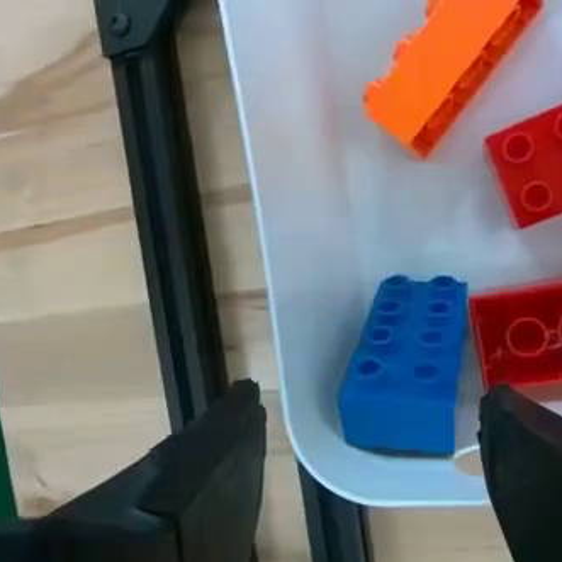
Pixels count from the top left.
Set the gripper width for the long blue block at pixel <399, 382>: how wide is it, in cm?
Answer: Approx. 3.2 centimeters
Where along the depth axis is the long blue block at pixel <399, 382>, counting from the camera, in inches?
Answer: Approx. 6.2 inches
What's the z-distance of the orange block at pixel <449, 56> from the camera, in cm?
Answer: Approx. 16.8 centimeters
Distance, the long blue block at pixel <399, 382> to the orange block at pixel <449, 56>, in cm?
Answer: Approx. 10.1 centimeters
